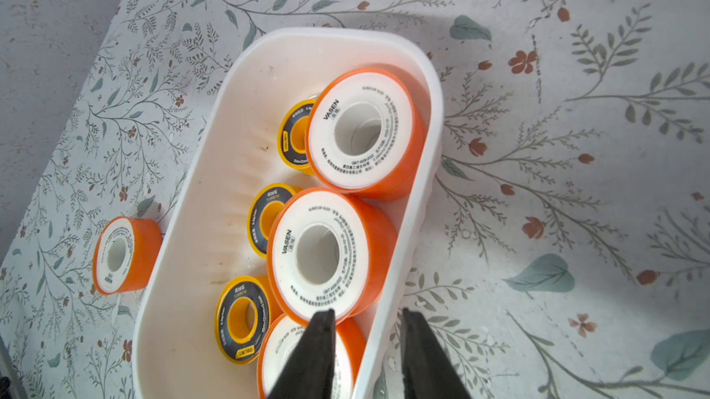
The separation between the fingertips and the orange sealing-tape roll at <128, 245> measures 12.0 in.
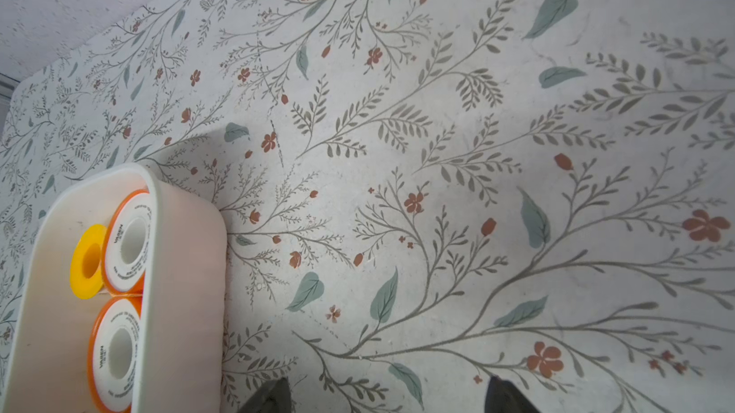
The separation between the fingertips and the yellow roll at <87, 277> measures 11.5 in.
